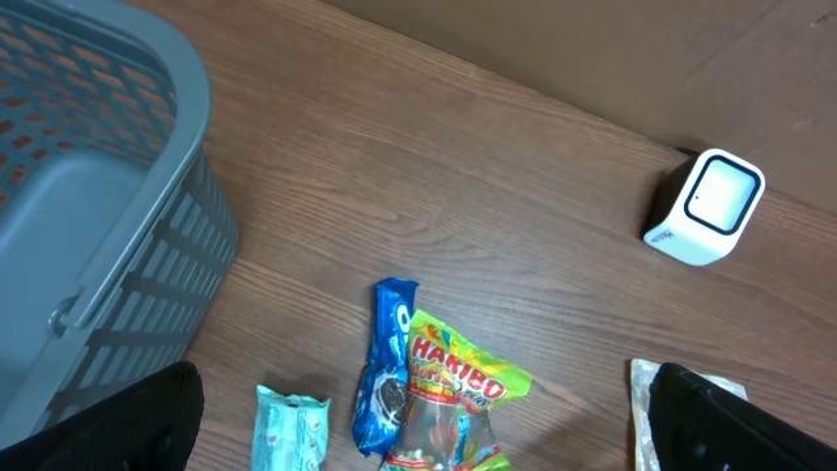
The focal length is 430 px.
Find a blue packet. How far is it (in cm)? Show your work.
Location: (382, 394)
Opposite edges: (366, 365), (407, 370)
Span in pixels = √((407 - 366)² + (370 - 365)²) = 41 px
Actual span ≈ 4.6 cm
Depth = focal length · actual span / span in pixels = 430 · 4.6 / 41 = 48.2 cm
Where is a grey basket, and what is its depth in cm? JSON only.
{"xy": [120, 236], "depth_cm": 22.1}
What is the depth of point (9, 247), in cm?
45.6
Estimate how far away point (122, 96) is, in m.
0.330
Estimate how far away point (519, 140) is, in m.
0.583
